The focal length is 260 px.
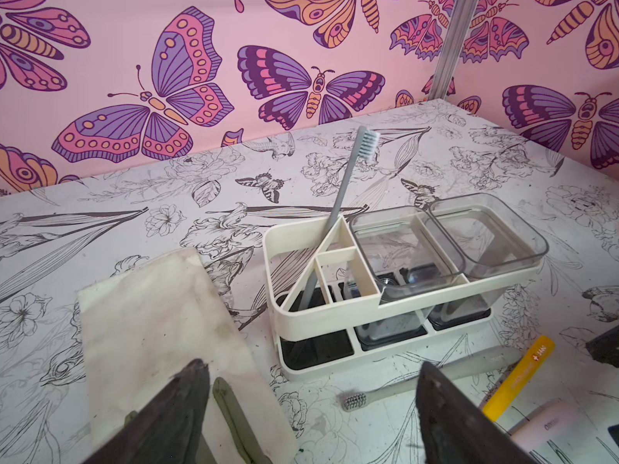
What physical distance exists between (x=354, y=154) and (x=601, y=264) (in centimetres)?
39.1

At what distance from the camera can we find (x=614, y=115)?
1.547 feet

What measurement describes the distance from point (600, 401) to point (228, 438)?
1.073 ft

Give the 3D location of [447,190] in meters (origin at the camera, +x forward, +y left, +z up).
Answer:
(0.447, -0.239, 0.068)

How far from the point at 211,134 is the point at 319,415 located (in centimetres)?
51.2

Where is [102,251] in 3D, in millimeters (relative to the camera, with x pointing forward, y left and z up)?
(344, 268, -23)

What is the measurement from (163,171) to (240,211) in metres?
0.183

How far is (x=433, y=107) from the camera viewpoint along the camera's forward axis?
694 mm

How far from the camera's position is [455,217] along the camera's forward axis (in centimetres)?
25.5

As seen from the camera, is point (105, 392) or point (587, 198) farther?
point (587, 198)

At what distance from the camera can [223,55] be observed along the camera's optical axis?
477 millimetres

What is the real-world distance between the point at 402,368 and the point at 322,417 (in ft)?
0.287

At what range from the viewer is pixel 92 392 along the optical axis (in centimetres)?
22.8

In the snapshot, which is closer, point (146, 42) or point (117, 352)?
point (117, 352)

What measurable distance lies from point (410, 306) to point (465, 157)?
45.1 cm

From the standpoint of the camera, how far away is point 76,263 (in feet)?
1.088

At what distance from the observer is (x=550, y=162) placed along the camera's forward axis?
509mm

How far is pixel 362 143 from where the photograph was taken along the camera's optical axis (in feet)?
0.627

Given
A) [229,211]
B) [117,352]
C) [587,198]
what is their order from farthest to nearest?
[587,198]
[229,211]
[117,352]

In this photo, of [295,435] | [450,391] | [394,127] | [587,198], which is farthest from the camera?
[394,127]

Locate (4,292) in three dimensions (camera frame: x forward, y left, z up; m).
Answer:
(0.301, 0.346, -0.065)

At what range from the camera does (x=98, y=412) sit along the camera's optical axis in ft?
0.715

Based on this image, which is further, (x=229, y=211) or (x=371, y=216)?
(x=229, y=211)
